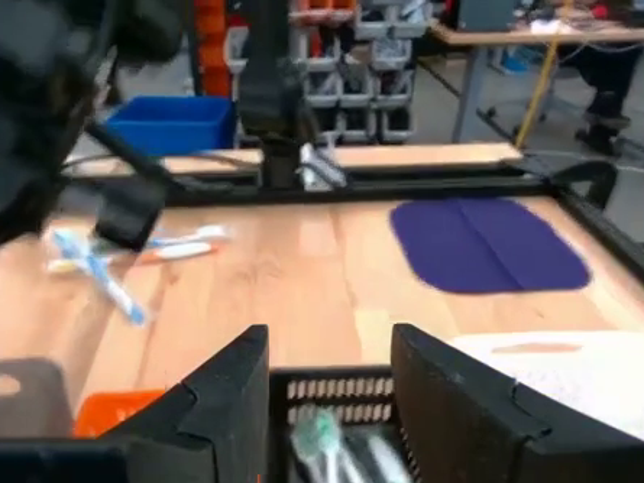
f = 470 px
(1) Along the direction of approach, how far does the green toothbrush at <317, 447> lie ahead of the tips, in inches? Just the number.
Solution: 6
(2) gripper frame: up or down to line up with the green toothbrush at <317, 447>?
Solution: down
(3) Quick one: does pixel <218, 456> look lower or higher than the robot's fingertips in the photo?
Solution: lower
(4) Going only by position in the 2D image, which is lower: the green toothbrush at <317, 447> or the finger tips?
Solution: the green toothbrush at <317, 447>
